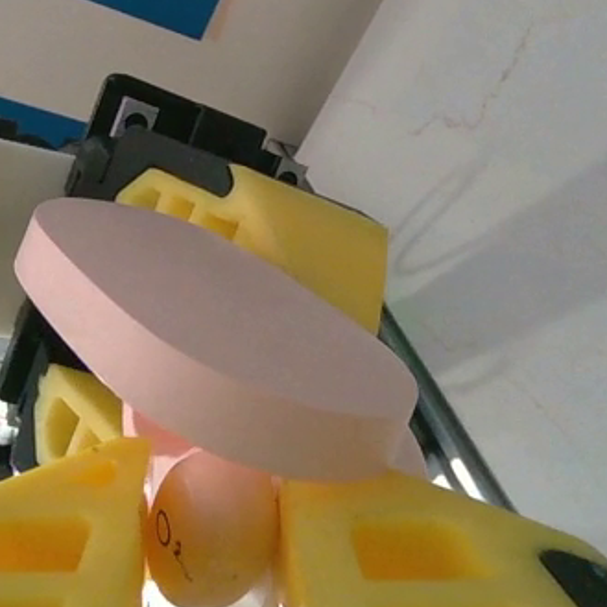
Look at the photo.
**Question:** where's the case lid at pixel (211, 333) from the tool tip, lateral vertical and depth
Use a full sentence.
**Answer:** My fingers reach the case lid at pixel (211, 333) once I move 0.1 cm left, 2.5 cm up and 0.4 cm back.

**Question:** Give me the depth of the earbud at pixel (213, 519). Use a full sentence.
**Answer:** The earbud at pixel (213, 519) is at a depth of 8.2 cm.

